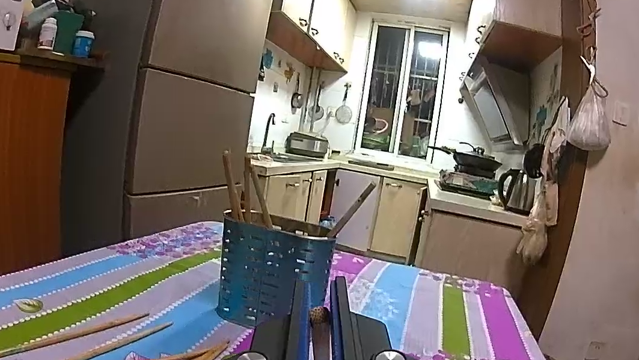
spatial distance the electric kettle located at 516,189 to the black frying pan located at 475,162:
52.2 cm
